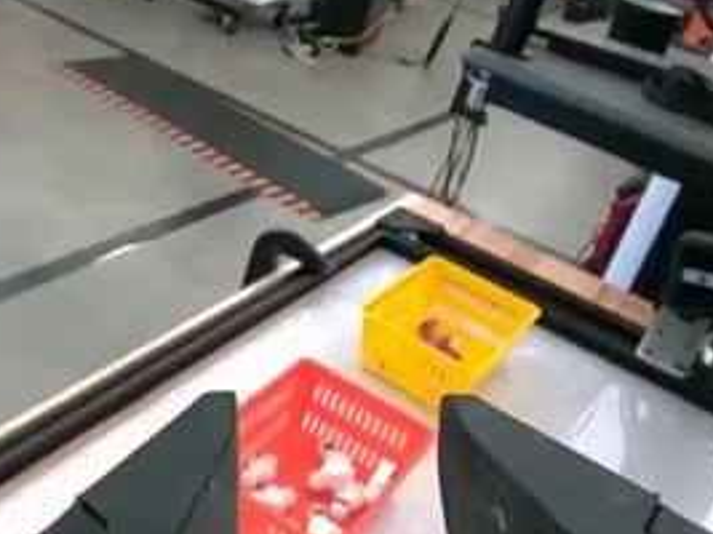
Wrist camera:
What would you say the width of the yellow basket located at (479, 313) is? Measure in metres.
0.116
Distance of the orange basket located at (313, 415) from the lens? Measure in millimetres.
634
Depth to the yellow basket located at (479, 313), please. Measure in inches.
31.7
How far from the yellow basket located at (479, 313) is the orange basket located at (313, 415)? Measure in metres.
0.247
